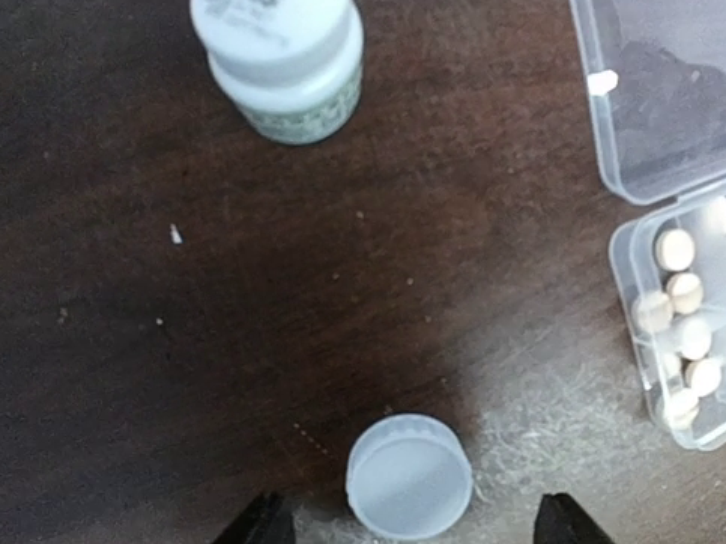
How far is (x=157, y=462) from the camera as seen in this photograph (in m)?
0.12

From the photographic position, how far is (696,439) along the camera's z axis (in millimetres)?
112

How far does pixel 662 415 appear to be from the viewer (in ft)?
0.40

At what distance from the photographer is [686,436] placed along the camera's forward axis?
4.45 inches

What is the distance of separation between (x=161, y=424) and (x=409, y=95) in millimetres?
104

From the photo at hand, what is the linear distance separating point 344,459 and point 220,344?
0.04 m

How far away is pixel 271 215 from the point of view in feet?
0.39

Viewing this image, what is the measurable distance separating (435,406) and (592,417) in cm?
4.4

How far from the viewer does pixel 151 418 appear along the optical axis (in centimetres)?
11.9

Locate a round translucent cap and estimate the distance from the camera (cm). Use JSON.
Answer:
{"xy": [409, 477], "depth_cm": 10.9}

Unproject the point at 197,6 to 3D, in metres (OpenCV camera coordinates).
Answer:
(-0.026, -0.040, 0.068)

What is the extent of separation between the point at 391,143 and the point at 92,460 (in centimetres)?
11.6

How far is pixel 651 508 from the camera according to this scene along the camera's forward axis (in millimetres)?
124

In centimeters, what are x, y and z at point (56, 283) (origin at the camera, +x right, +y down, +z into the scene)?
(-8.1, 0.3, 11.8)

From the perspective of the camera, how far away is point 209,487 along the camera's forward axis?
120 mm
